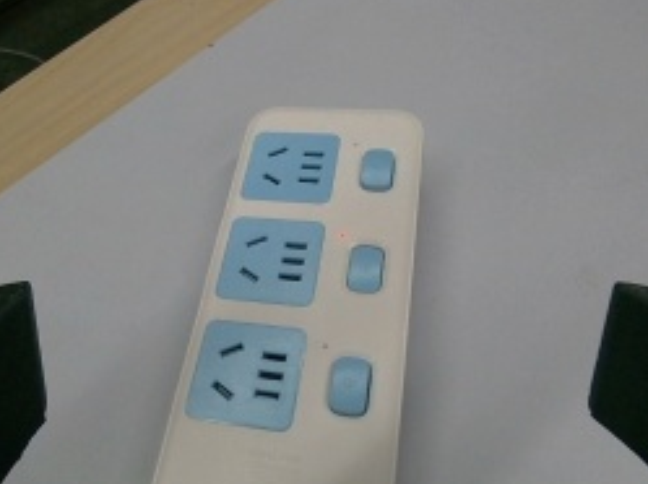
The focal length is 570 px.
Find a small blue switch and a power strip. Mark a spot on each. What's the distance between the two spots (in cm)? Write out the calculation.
Small blue switch: at (350, 373), depth ~ 17.2 cm
Power strip: at (274, 482), depth ~ 16.2 cm
Gap across the image ~ 3.8 cm
Depth gap = 17.2 - 16.2 = 1.0 cm
Distance = sqrt(gap across the image**2 + depth gap**2) = sqrt(3.8**2 + 1.0**2) = 3.9 cm
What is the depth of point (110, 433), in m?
0.21
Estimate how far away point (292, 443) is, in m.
0.17
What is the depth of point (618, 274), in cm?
20.7
